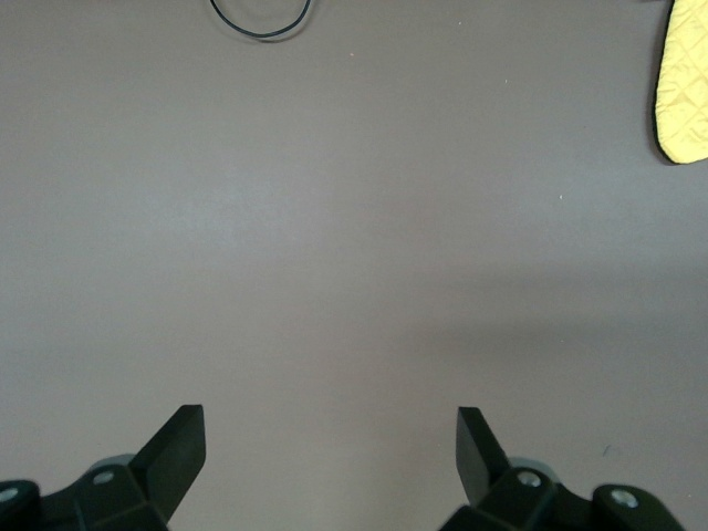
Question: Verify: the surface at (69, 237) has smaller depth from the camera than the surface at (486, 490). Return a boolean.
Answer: false

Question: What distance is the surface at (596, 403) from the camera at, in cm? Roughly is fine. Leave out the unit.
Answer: 62

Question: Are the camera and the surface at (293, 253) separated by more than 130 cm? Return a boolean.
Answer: false

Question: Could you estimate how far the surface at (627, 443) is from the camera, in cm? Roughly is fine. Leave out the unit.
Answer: 62

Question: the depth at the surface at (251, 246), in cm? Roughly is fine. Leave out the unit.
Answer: 62

